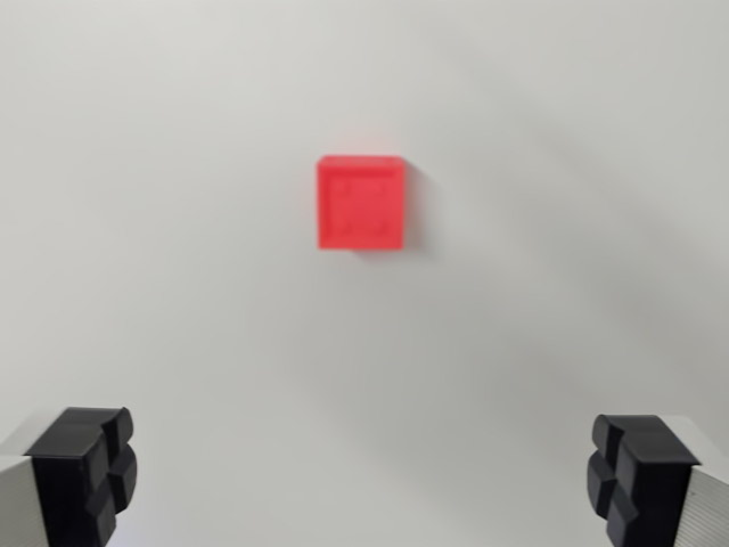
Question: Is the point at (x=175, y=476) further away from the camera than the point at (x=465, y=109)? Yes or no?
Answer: yes

